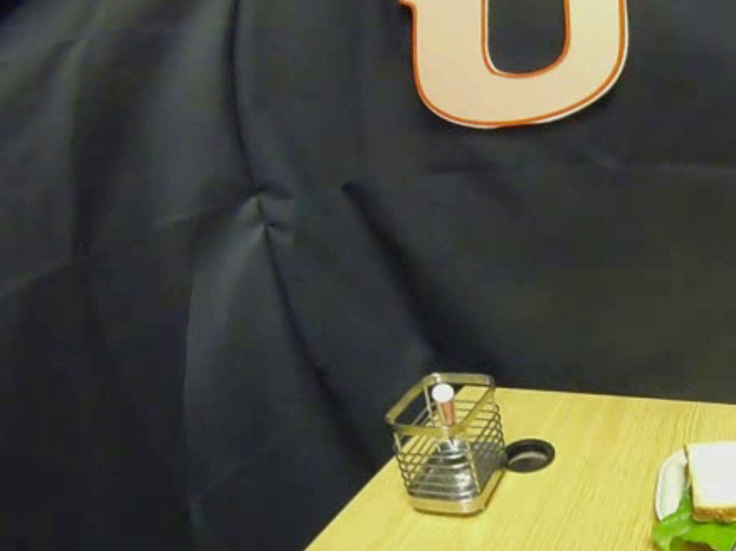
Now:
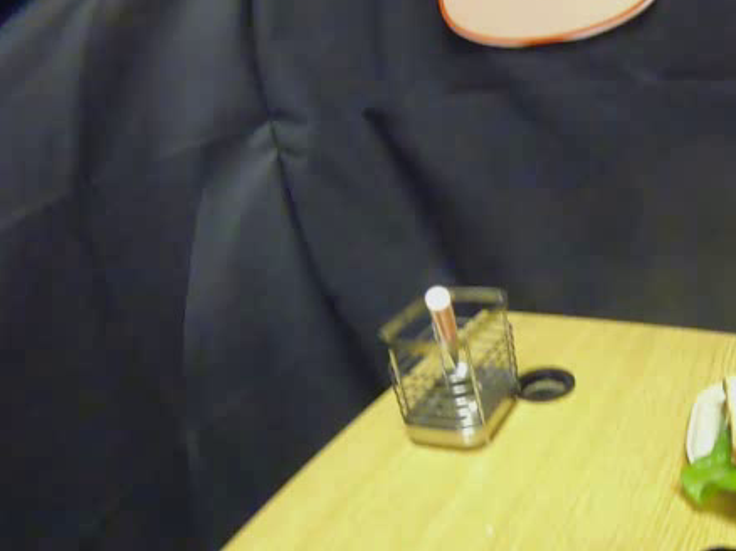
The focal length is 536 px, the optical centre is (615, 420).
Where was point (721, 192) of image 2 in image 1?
[678, 270]
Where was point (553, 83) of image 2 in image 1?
[523, 164]
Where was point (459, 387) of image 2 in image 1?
[455, 462]
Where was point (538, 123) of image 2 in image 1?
[511, 208]
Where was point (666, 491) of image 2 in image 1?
[640, 545]
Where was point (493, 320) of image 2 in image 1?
[483, 401]
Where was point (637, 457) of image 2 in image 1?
[614, 517]
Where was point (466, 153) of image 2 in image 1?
[444, 235]
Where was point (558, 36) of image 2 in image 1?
[527, 119]
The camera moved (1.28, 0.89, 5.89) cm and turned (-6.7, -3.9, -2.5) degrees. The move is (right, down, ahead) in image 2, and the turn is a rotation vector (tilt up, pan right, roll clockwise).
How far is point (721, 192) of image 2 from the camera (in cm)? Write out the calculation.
Same point in image 1: (678, 270)
Lens distortion: too large to triangulate
Depth by eye ≈ 50.6 cm
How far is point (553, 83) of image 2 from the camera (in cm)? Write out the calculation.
Same point in image 1: (523, 164)
Lens distortion: too large to triangulate
Depth by eye ≈ 46.4 cm
